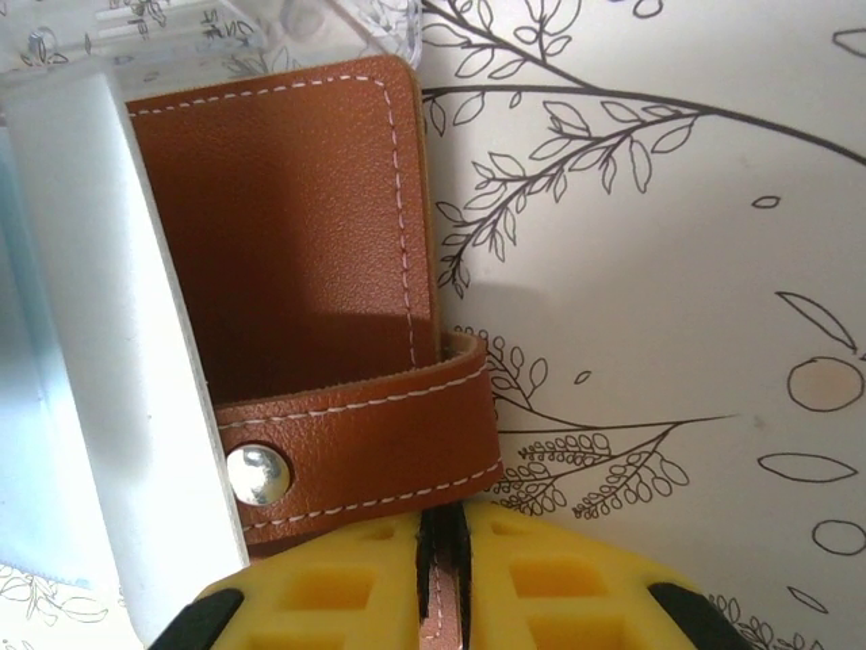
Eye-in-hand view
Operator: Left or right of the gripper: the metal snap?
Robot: I'd say left.
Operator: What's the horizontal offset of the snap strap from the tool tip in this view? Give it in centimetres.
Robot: Around 1.3cm to the left.
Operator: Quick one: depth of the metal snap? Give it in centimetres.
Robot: The metal snap sits about 7.2cm away.
